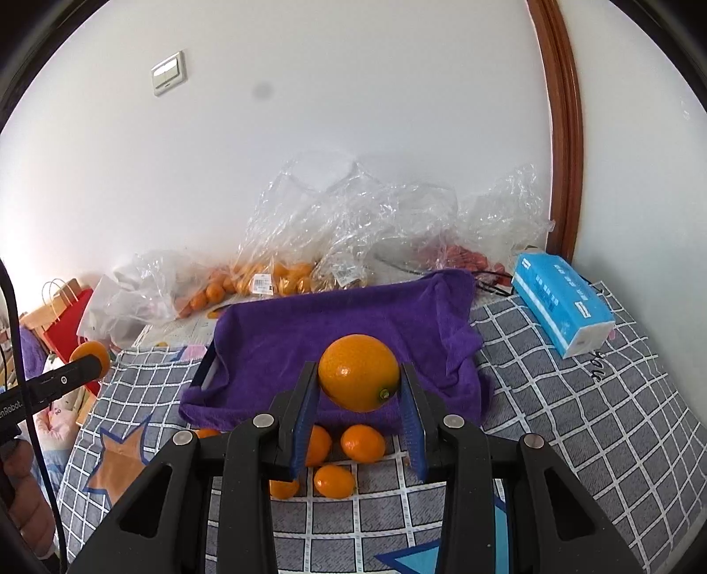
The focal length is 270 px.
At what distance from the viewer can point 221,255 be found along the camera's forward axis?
54.8 centimetres

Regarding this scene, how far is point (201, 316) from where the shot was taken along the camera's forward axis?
46.2 centimetres

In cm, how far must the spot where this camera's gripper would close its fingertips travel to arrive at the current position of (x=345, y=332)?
24.2

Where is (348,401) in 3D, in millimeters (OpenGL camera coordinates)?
(-4, -40, -103)

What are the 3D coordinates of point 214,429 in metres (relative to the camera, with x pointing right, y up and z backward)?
(-0.157, -0.141, -0.242)

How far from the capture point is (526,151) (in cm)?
42.1

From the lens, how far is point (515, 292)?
36.8 cm

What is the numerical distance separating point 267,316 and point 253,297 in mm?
114

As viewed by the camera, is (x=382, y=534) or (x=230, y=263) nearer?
(x=382, y=534)

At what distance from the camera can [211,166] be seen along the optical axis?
1.439 feet

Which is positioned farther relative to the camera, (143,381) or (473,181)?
(473,181)

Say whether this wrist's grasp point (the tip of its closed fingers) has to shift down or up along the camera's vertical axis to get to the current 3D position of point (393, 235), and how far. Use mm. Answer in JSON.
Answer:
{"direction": "up", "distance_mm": 132}

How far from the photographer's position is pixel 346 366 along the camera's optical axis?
104 millimetres

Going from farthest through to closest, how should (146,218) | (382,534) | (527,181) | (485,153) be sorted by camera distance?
1. (146,218)
2. (485,153)
3. (527,181)
4. (382,534)

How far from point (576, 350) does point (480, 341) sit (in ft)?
0.468

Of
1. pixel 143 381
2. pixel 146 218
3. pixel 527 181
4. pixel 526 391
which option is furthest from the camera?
pixel 146 218

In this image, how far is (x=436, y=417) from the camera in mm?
80

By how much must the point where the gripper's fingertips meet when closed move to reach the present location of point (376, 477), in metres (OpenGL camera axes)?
(0.015, -0.122, -0.078)

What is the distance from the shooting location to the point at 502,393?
9.53 inches

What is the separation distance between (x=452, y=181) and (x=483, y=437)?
1.661 ft

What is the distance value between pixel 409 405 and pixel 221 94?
0.578 m

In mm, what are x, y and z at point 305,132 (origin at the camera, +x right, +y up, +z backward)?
(-97, 305, -418)

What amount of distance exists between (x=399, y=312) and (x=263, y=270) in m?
0.262

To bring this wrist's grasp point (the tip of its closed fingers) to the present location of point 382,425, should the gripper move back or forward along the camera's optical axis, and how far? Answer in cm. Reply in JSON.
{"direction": "forward", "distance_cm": 10.5}

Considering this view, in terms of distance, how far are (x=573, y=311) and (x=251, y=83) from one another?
0.616m

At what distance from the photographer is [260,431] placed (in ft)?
0.230

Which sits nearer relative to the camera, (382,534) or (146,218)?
(382,534)
